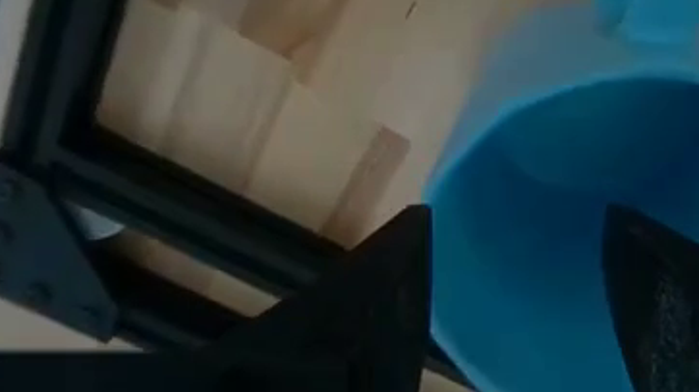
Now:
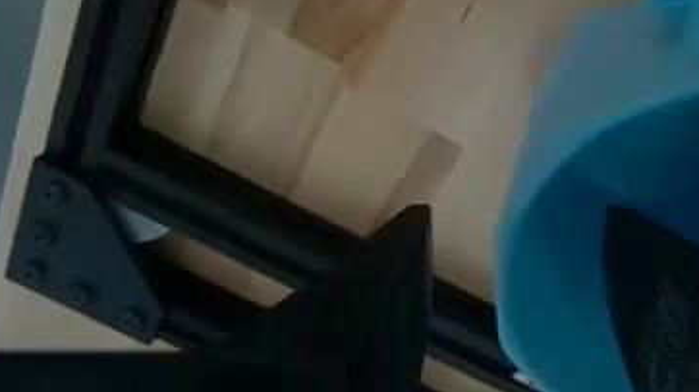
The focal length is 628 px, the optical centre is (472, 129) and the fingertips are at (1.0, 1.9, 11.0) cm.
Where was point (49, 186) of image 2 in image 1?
[2, 184]
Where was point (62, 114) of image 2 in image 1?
[14, 115]
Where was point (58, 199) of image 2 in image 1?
[11, 198]
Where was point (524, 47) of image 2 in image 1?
[466, 45]
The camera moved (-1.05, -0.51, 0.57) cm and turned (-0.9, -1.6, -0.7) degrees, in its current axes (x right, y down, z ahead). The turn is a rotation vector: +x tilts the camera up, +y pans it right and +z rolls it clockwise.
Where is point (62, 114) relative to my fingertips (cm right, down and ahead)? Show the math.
Match in image 1: (14, 115)
Lens distortion: small
With the camera's turn undone = (14, 115) rotated by (0.9, 1.6, 0.7) degrees = (40, 100)
Parallax in x = 40 − 62 = -22 px
Pixels from centre = 40 − 472 = -432 px
Depth = (focal length × move right − pixels from centre × move ahead) ÷ parallax = (628 × (-1.05) − (-432) × 0.57) ÷ (-22) = (-659.4 − (-246.24)) ÷ (-22) = -413.16 ÷ (-22) = 18.8 cm
Right of the camera = (x − centre x) × depth ÷ focal length = (62 − 472) × 18.8 ÷ 628 = -12.3 cm
Down from the camera = (y − centre y) × depth ÷ focal length = (114 − 129) × 18.8 ÷ 628 = -0.4 cm
Offset = (right, down, depth) − fingertips = (-12.3, -0.4, 18.8) − (1.0, 1.9, 11.0) = (-13.3, -2.3, 7.8) cm
Would the fingertips close on that exact spot? no
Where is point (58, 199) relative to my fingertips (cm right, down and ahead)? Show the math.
Match in image 1: (11, 198)
Lens distortion: small
With the camera's turn undone = (11, 198) rotated by (0.9, 1.6, 0.7) degrees = (37, 181)
Parallax in x = 37 − 58 = -21 px
Pixels from centre = 37 − 472 = -435 px
Depth = (focal length × move right − pixels from centre × move ahead) ÷ parallax = (628 × (-1.05) − (-435) × 0.57) ÷ (-21) = (-659.4 − (-247.95)) ÷ (-21) = -411.45 ÷ (-21) = 19.6 cm
Right of the camera ≈ -13.1 cm
Down from the camera ≈ 2.2 cm
Offset = (right, down, depth) − fingertips = (-13.1, 2.2, 19.6) − (1.0, 1.9, 11.0) = (-14.1, 0.3, 8.6) cm
Would the fingertips close on that exact spot? no
